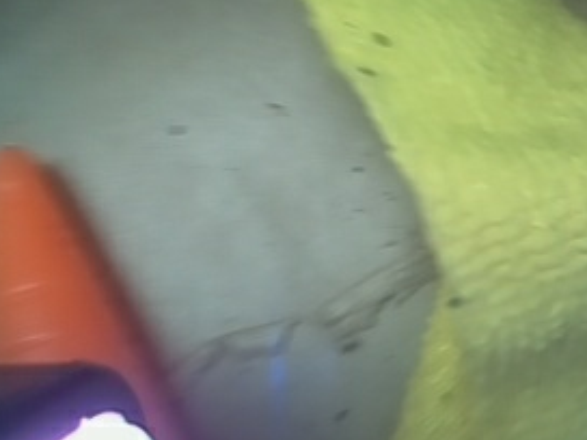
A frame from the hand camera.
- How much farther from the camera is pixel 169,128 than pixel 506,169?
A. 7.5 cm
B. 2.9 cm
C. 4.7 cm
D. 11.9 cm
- C
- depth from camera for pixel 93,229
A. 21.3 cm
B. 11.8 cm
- B
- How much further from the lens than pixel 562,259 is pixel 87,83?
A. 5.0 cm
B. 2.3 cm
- A
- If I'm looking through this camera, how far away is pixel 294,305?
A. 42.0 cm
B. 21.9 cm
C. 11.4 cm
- C
